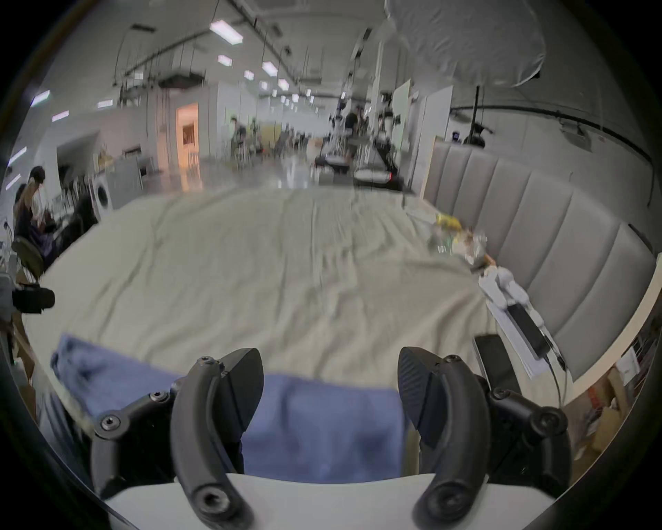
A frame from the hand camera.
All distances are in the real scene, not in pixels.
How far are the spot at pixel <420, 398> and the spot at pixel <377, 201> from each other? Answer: 0.886 metres
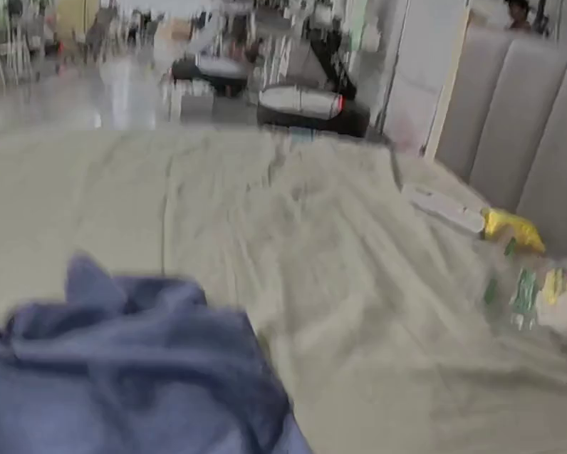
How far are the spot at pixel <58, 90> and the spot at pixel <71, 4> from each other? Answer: 2.521 metres
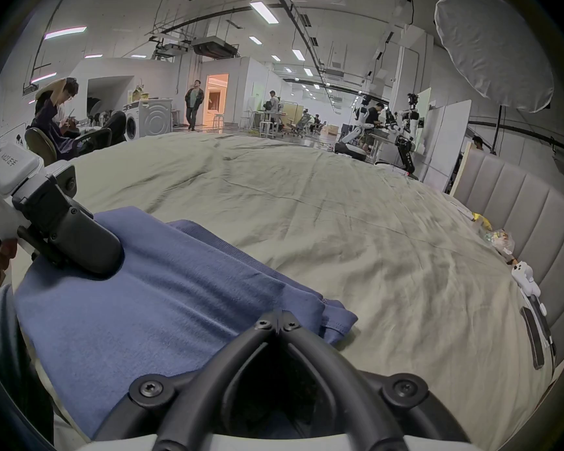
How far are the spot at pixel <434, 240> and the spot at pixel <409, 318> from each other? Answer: 0.242 metres
